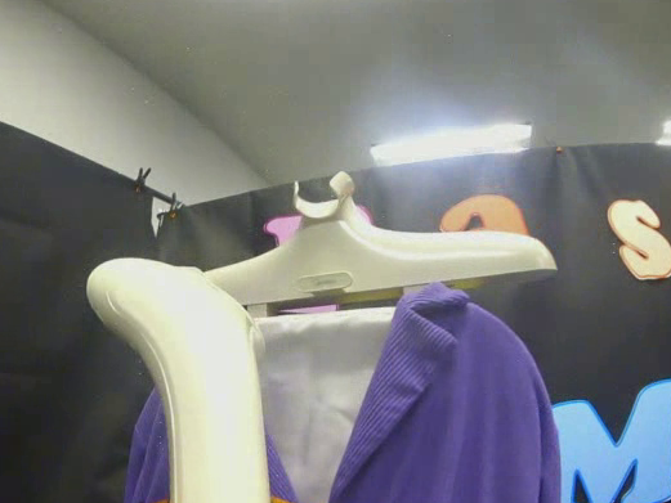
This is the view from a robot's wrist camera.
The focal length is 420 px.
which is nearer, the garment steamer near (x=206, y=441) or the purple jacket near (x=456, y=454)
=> the garment steamer
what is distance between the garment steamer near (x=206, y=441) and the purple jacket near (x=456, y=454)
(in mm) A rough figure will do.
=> about 193 mm
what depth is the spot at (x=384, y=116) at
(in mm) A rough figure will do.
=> about 2735 mm
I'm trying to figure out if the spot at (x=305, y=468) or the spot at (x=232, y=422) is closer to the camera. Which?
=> the spot at (x=232, y=422)
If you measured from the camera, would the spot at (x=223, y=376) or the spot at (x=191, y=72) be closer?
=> the spot at (x=223, y=376)
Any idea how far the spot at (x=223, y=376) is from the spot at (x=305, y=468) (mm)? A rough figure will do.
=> about 200 mm
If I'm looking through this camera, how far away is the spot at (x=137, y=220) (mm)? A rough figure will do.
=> about 1188 mm
